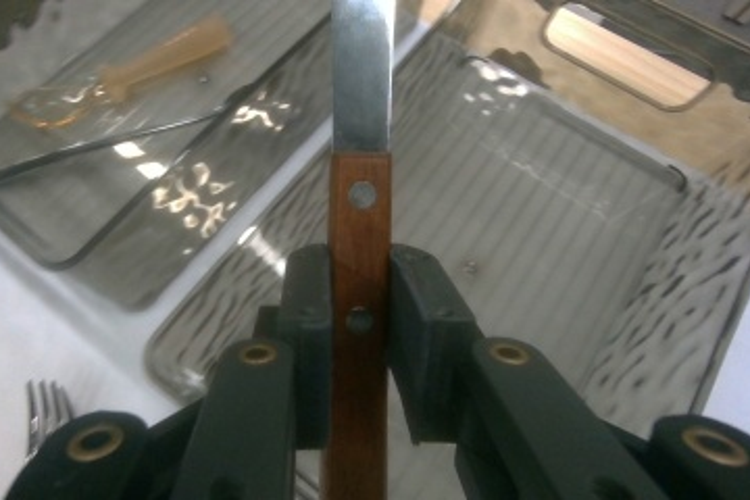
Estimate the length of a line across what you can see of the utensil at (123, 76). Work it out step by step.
Real span ≈ 13.4 cm
Opposite edges: (17, 120), (229, 33)
Span in pixels = √((229 - 17)² + (120 - 33)²) = 229 px
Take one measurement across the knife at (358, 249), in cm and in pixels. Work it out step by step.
Real span ≈ 1.1 cm
Opposite edges: (331, 249), (389, 250)
Span in pixels = √((389 - 331)² + (250 - 249)²) = 58 px
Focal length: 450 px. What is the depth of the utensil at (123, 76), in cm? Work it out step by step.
Distance from the camera = focal length · real span / span in pixels = 450 · 13.4 / 229 = 26.3 cm
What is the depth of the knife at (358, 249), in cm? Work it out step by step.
Distance from the camera = focal length · real span / span in pixels = 450 · 1.1 / 58 = 8.5 cm
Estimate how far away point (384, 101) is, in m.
0.09
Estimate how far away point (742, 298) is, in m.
0.16
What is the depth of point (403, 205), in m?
0.25
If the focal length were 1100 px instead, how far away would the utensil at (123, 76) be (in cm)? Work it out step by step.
Distance from the camera = focal length · real span / span in pixels = 1100 · 13.4 / 229 = 64.4 cm
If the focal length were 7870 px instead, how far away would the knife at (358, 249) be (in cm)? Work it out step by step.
Distance from the camera = focal length · real span / span in pixels = 7870 · 1.1 / 58 = 149.3 cm
